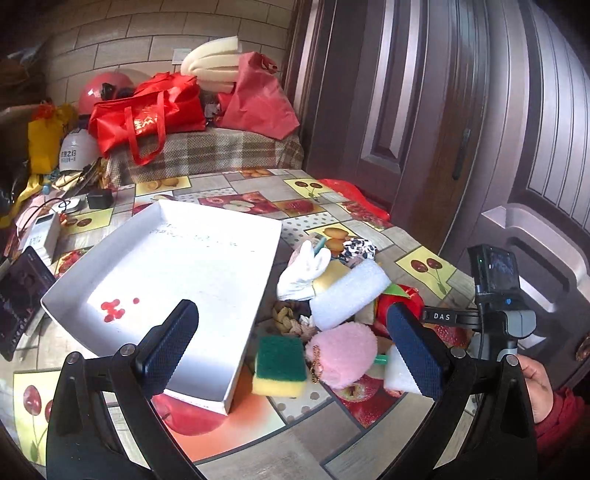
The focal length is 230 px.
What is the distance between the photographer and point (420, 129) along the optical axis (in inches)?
24.05

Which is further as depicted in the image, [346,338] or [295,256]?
[295,256]

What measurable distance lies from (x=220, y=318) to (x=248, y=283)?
0.07m

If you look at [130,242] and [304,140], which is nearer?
[130,242]

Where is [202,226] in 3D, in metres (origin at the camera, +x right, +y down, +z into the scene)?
(-0.161, -0.028, 0.388)

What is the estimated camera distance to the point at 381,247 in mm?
435

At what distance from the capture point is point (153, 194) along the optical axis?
1.605ft

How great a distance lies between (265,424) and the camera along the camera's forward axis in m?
0.15

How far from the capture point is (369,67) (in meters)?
0.70

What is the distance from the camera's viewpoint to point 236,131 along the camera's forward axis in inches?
28.43

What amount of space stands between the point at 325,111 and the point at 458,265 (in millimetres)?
754

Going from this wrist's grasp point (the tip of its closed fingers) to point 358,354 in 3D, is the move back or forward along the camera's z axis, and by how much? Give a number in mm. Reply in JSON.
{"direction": "forward", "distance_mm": 57}

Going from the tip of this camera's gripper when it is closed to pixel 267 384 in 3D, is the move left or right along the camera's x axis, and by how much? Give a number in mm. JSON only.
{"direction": "left", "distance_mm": 20}

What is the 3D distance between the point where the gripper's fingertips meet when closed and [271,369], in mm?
77

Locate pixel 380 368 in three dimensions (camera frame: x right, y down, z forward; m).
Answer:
(0.099, 0.141, 0.212)

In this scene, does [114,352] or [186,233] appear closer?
[114,352]

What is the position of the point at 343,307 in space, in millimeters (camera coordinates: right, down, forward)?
(52, 66, 220)

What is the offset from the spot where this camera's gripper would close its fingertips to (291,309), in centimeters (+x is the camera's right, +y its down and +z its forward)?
(0.0, 4.4, 12.5)

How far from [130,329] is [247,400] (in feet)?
0.49

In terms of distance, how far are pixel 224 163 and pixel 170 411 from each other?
29.67 inches

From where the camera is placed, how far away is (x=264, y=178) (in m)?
0.65

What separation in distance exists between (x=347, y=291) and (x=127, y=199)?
0.54 meters

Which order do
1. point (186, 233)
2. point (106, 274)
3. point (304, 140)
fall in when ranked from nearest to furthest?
point (106, 274) < point (186, 233) < point (304, 140)

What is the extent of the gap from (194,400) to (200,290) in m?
0.16

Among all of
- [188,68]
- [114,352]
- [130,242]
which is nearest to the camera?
[114,352]

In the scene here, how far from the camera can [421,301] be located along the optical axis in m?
0.25

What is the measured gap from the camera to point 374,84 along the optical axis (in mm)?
718
